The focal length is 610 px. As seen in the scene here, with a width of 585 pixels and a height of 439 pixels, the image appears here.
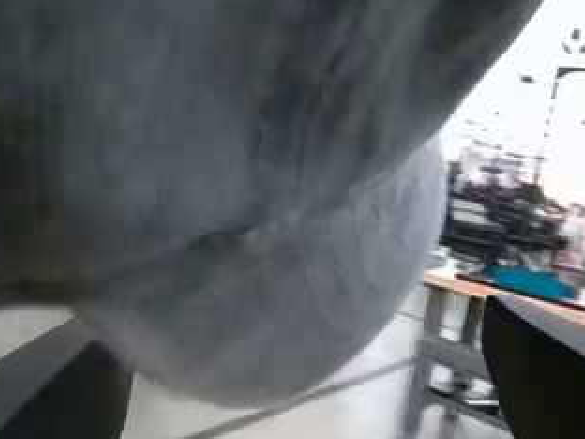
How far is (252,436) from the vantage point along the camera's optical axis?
8.665ft

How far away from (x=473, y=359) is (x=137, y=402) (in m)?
1.500

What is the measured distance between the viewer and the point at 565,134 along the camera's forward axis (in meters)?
3.389

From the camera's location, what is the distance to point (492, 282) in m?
2.671

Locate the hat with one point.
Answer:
(113,119)

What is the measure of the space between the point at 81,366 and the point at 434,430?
3.219 meters

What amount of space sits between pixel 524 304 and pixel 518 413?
0.017 meters

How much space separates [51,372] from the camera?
0.072 metres

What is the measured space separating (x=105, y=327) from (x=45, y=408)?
15 mm

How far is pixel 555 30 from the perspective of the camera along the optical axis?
3495 millimetres

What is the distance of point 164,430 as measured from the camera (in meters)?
2.542

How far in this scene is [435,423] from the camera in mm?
3106

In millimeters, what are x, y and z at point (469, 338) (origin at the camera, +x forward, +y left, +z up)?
(3108, -879, -596)

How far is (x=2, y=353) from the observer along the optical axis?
2907 mm

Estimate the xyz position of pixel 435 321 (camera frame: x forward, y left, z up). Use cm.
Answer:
(274.7, -63.0, -45.3)
